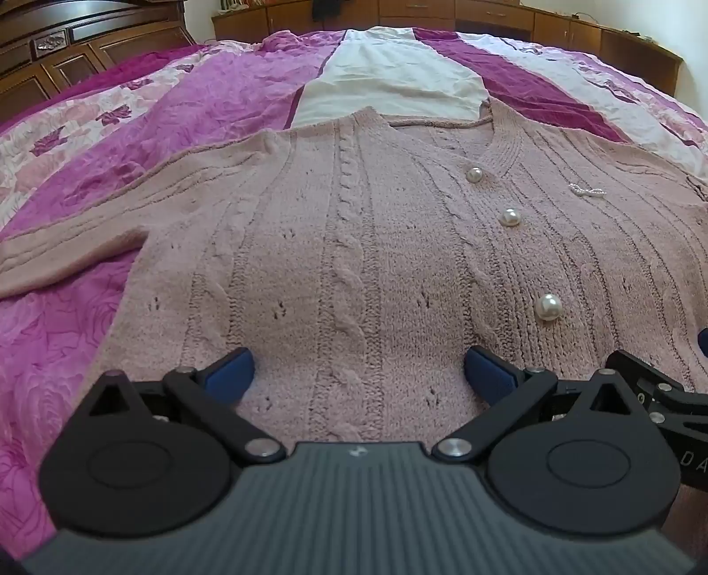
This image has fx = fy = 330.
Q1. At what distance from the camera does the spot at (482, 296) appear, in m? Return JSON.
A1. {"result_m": 0.148}

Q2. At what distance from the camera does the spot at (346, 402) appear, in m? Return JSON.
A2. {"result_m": 0.118}

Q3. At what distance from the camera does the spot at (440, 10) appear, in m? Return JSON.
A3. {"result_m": 1.692}

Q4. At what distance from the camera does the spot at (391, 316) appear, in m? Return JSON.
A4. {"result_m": 0.143}

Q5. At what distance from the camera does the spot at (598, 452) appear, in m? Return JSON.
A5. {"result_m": 0.044}

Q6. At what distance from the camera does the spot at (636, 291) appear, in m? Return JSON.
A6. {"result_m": 0.144}

